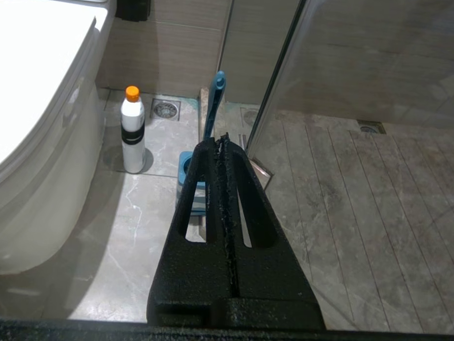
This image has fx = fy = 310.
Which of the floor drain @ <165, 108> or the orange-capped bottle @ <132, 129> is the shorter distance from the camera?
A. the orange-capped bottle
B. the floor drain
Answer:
A
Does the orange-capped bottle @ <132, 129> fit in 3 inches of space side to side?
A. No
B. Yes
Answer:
B
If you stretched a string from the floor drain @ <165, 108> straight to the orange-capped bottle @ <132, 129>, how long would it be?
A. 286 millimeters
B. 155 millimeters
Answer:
A
